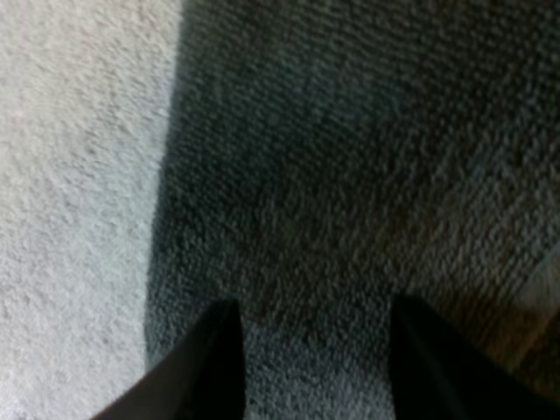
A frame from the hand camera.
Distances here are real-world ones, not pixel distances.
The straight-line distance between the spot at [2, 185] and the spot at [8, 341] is 5.9 cm.
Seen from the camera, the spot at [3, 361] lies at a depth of 20.1 cm.
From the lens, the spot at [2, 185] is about 18.6 cm away.
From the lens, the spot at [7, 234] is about 19.0 cm away.
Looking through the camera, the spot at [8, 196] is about 18.6 cm away.
